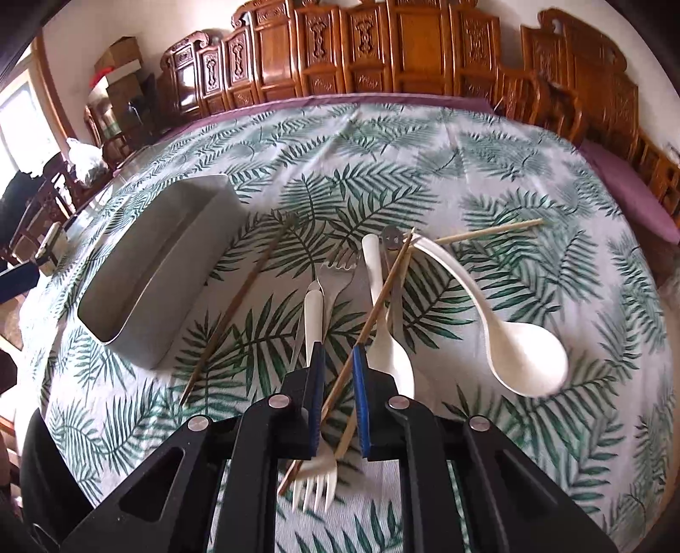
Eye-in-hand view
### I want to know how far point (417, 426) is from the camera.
Point (417, 426) sits about 7 centimetres away.

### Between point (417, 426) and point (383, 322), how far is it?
11 centimetres

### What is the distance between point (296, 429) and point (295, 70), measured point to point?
Roughly 141 centimetres in a straight line.

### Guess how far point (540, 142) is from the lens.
It's 33 centimetres away.

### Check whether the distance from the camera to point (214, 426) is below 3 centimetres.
No.

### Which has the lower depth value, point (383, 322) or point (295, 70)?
Point (383, 322), by the look of it.

